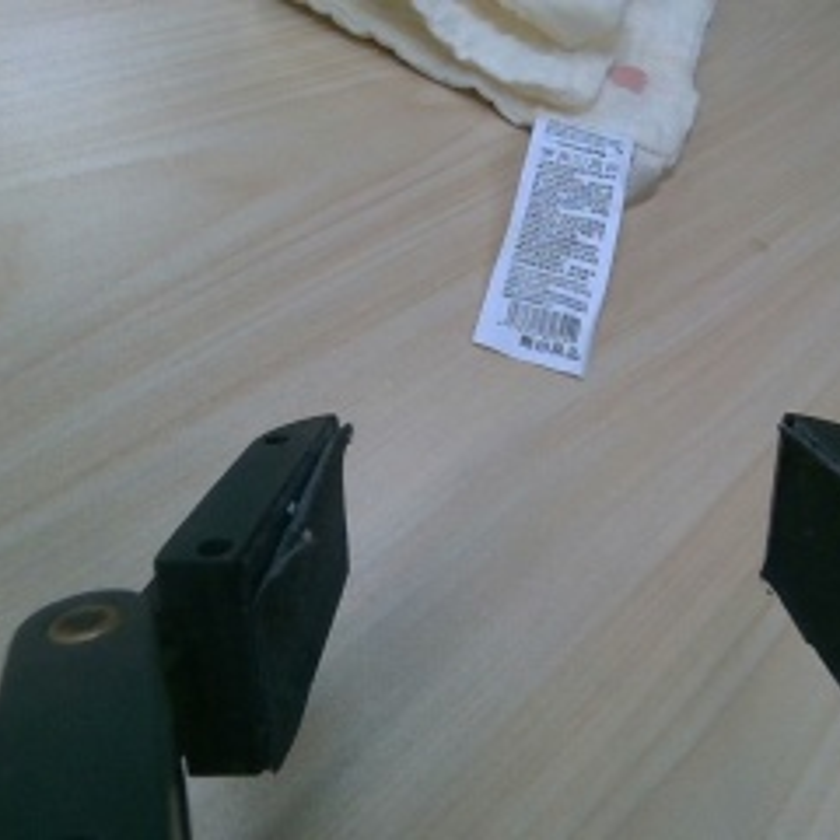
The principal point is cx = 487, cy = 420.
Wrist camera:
> Using a camera-centered coordinate system with x right, y down, z forward, where is the label, in inches?
[0.7, -1.5, 7.8]
